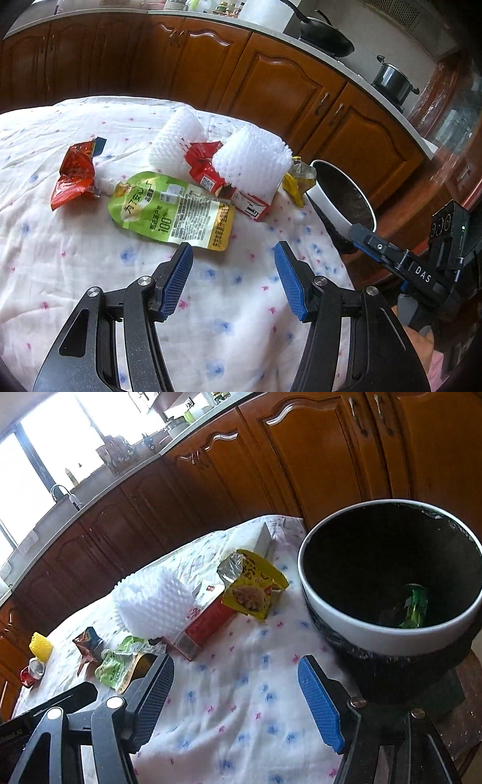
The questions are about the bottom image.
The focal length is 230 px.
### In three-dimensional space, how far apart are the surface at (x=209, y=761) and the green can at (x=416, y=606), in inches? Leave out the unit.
11.4

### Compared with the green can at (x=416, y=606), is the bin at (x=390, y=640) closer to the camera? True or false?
True.

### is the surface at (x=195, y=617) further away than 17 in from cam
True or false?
False.

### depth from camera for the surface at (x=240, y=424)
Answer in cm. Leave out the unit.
66.7

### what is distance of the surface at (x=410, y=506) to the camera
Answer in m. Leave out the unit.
0.199

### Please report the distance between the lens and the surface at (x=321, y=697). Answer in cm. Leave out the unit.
8.1

